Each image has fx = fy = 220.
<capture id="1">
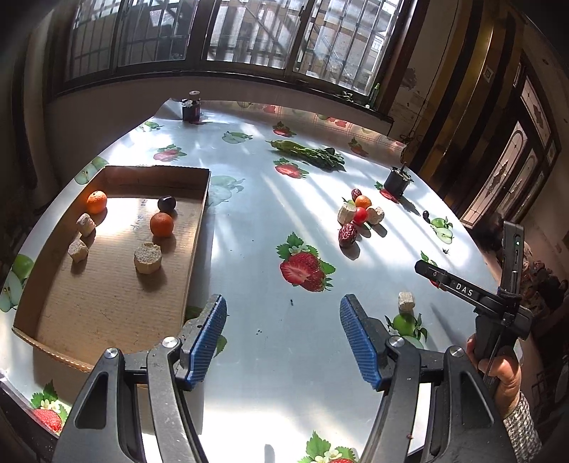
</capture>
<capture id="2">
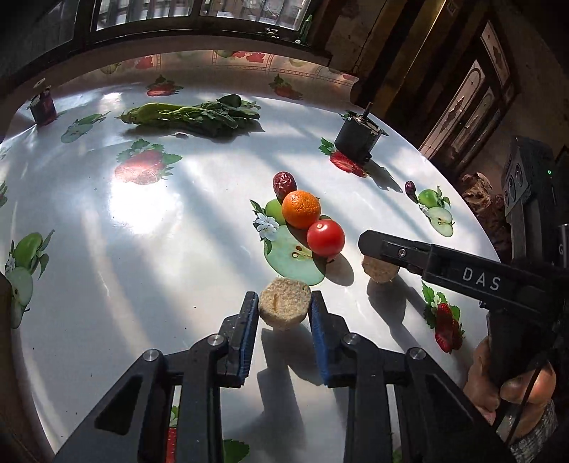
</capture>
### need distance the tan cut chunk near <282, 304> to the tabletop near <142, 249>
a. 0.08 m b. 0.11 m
b

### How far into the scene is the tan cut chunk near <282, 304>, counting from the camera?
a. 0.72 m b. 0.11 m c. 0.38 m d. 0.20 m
b

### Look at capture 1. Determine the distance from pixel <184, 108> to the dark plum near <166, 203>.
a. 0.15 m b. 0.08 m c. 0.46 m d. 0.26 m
c

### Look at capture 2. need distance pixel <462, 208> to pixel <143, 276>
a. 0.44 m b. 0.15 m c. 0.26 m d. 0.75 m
a

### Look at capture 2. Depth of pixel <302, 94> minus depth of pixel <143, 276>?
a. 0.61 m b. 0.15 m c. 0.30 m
c

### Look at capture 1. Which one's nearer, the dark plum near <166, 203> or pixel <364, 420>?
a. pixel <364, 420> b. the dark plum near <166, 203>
a

